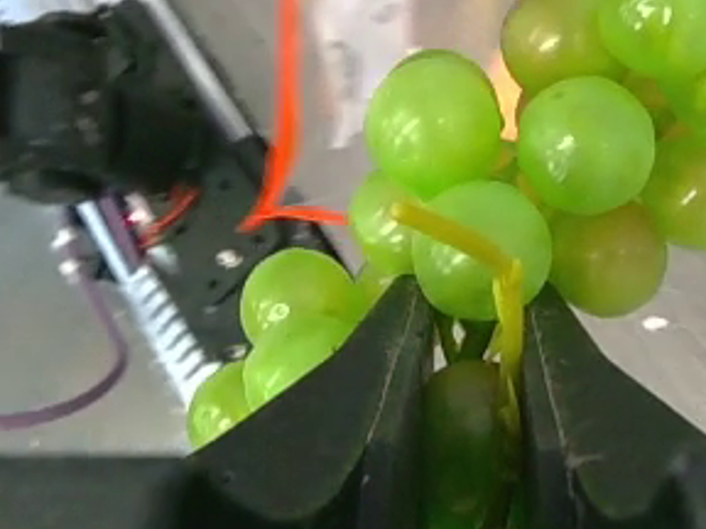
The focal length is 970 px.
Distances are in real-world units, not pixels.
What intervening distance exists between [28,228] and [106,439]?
15.2 cm

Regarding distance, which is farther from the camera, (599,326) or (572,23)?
(599,326)

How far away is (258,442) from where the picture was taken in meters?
0.085

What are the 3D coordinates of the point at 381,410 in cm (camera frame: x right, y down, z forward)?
(0.3, 1.4, 9.3)

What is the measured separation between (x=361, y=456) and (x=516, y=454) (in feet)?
0.126

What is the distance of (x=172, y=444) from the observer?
0.592 meters

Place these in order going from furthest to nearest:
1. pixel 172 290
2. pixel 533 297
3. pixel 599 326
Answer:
pixel 172 290 > pixel 599 326 > pixel 533 297

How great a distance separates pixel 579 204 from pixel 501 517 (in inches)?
1.64

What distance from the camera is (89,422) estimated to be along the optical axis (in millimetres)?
631

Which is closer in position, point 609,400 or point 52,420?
point 609,400

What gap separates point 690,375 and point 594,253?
32.3cm

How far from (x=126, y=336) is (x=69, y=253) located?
0.221 ft

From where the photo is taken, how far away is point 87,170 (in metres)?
0.492

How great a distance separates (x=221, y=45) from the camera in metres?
0.582

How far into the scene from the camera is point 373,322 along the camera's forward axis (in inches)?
4.74

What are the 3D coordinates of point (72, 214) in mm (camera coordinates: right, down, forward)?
(-176, -33, 641)

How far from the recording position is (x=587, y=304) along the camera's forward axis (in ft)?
0.447

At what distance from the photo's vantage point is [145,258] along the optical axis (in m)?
0.605

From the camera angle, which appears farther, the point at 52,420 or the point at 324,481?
the point at 52,420

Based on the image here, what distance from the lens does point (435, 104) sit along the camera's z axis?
127mm

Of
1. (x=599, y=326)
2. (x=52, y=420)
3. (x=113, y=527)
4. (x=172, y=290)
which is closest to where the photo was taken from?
(x=113, y=527)

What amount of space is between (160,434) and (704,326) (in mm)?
329

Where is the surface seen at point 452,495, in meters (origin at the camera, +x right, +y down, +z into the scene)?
(0.012, 0.026, 0.113)
